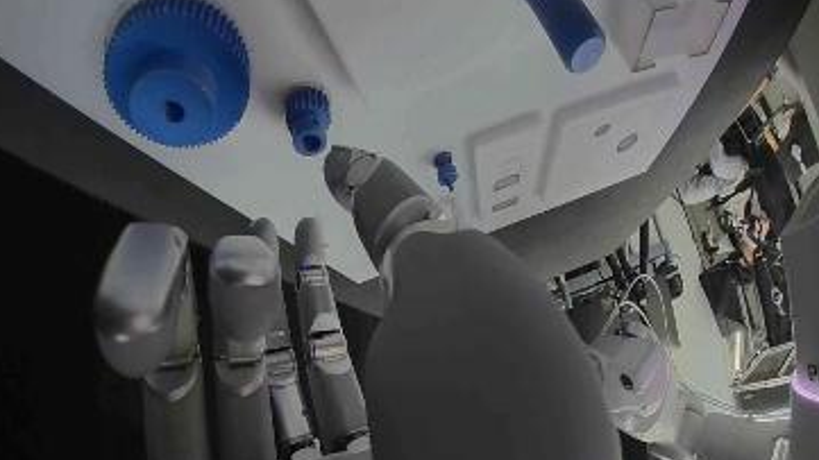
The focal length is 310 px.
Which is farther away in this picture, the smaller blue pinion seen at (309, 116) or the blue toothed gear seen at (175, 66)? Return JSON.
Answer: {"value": "smaller blue pinion"}
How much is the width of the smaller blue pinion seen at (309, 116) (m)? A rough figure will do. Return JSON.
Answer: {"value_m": 0.02}
